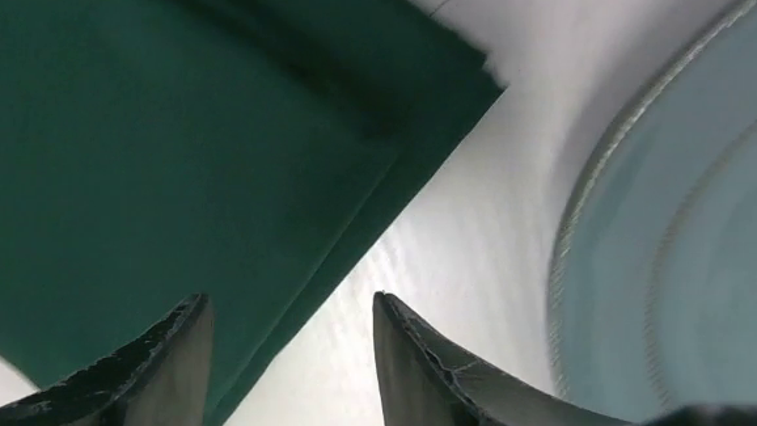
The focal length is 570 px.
Right now, the blue-grey plate at (701,275) is 12.5 centimeters from the gripper tips.
